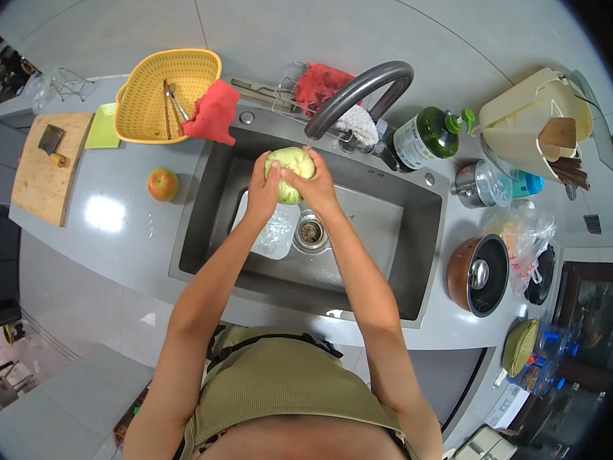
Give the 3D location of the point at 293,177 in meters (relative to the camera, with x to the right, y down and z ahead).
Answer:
(-0.021, -0.088, 0.393)

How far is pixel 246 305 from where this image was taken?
1.612 feet

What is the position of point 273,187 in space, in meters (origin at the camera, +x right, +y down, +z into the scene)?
(-0.055, -0.072, 0.388)

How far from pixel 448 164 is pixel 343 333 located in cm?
55.8

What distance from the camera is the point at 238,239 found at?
0.36 meters

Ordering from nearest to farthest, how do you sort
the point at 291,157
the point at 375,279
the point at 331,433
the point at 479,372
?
1. the point at 331,433
2. the point at 375,279
3. the point at 291,157
4. the point at 479,372

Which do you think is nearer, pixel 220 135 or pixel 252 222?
pixel 252 222

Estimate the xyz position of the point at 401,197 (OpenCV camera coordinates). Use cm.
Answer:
(33.8, -11.4, 78.4)

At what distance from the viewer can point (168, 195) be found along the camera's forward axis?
17.12 inches

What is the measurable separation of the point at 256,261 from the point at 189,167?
0.33 meters

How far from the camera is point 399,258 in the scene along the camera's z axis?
0.74 m

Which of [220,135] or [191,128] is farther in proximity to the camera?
[220,135]

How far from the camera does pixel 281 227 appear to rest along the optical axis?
2.251ft

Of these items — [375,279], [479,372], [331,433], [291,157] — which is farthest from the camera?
[479,372]

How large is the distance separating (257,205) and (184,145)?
278 mm

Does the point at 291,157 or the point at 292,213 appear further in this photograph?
the point at 292,213

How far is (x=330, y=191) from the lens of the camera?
15.72 inches

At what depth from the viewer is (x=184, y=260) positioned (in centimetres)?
47.3

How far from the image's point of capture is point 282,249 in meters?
0.68

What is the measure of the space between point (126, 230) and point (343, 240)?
49.8 centimetres

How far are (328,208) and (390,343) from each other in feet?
0.78

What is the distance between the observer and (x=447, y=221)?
589 mm

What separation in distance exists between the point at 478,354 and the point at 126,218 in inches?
52.73
